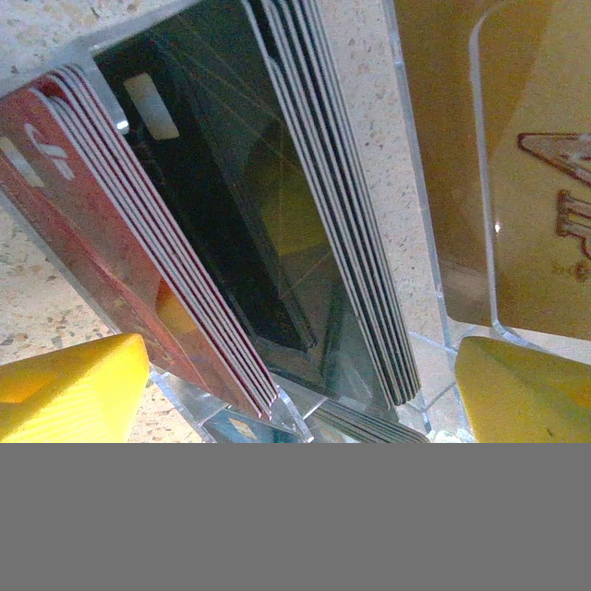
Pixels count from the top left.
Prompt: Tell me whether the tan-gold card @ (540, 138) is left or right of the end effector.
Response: right

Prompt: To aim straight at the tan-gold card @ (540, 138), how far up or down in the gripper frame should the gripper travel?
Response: up by 5.7 cm

